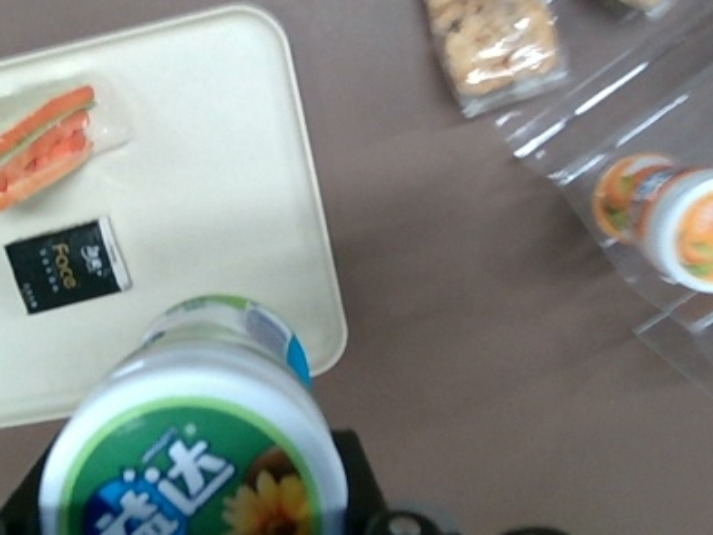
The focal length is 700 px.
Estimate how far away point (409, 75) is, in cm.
46.9
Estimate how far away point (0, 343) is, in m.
0.533
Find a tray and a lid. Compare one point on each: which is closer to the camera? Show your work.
Tray: at (207, 198), depth ≈ 49.7 cm
Lid: at (193, 497), depth ≈ 12.1 cm
Compare the depths: 12.1 < 49.7
Closer: lid
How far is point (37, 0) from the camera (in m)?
0.479
